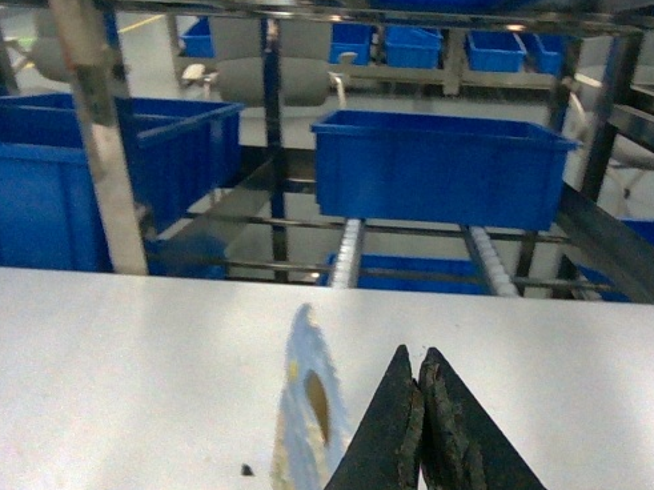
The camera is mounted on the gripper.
Point (578, 236) — depth?
I'd estimate 95.0 cm.
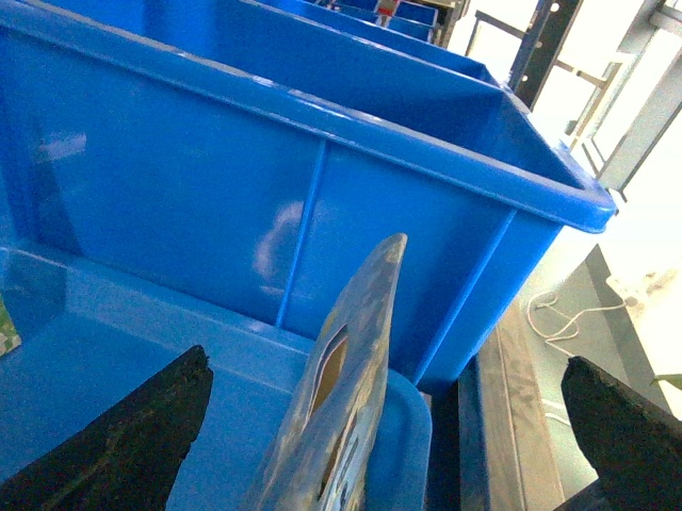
Point (134, 193) — depth?
I'd estimate 25.4 cm.
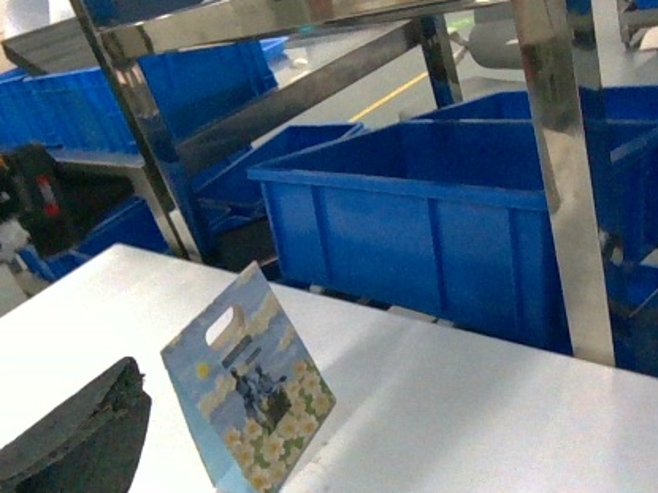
Point (473, 452) — depth?
I'd estimate 49.2 cm.
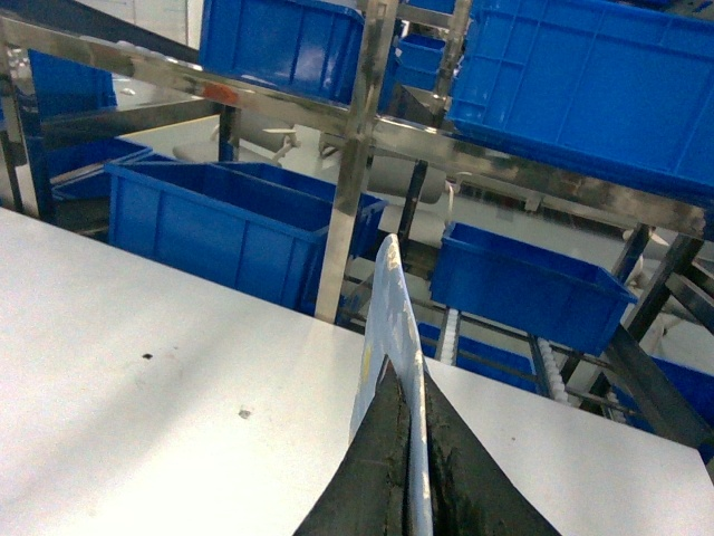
Point (479, 99) — depth?
I'd estimate 55.3 cm.
